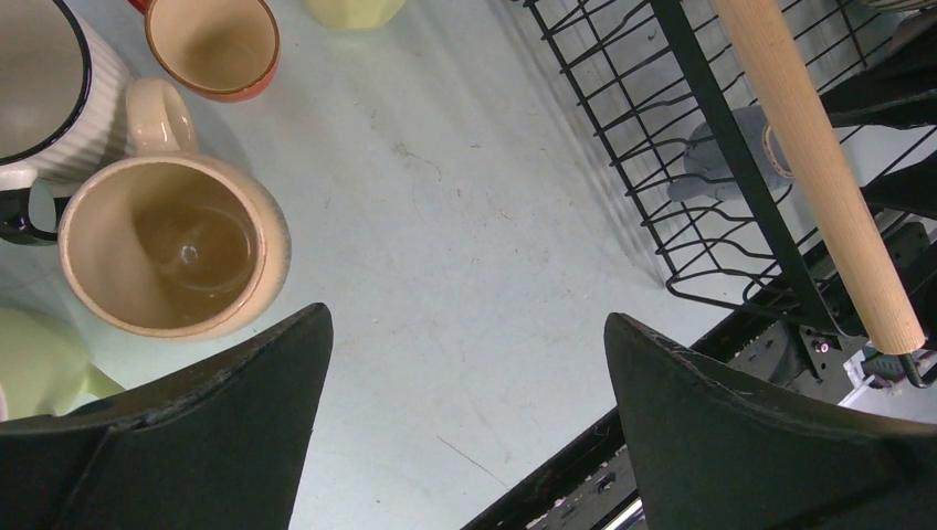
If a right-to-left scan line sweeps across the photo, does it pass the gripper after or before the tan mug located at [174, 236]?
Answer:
before
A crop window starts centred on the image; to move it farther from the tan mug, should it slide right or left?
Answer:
right
